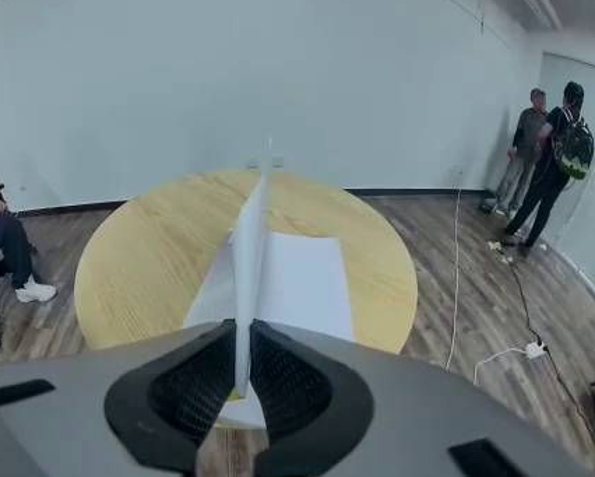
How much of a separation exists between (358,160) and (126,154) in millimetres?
1996

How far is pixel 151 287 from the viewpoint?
23.6 cm

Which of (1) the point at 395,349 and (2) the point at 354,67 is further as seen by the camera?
(2) the point at 354,67

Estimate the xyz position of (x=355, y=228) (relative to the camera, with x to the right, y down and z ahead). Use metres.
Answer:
(0.114, -0.018, 0.424)

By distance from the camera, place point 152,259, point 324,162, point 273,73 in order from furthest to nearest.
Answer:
point 324,162, point 273,73, point 152,259

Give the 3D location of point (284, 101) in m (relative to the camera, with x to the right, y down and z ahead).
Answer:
(-0.058, -1.003, 1.382)

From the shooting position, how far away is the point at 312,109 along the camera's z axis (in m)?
1.490

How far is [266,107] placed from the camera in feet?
4.485

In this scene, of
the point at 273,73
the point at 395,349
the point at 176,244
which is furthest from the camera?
the point at 273,73

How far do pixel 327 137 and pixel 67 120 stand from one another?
6.880ft

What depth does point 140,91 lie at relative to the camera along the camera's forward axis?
3.180ft

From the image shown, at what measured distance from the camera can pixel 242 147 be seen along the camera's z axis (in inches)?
59.20

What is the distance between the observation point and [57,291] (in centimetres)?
74.7

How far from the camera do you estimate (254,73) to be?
46.83 inches

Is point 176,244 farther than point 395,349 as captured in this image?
Yes

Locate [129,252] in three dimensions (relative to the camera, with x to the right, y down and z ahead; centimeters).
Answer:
(-26.6, 2.9, 27.1)

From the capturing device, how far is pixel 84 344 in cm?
63.4

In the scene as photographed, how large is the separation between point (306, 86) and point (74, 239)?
216.8cm

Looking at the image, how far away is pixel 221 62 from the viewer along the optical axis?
1067mm

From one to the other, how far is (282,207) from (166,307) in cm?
30.1

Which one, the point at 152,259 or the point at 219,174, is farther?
the point at 219,174

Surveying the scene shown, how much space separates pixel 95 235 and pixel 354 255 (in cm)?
46.6

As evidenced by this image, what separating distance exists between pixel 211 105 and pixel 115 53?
785mm
